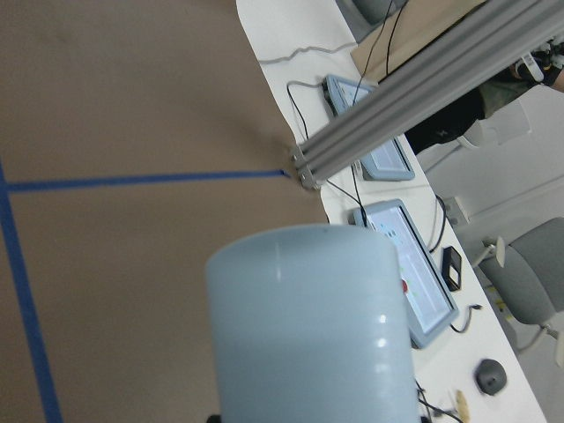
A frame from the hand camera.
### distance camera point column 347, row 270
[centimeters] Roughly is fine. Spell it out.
eleven centimetres

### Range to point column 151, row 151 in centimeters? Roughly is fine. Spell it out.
forty-five centimetres

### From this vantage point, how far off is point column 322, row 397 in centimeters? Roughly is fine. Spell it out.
ten centimetres

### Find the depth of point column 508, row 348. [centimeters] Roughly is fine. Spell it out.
one hundred eight centimetres

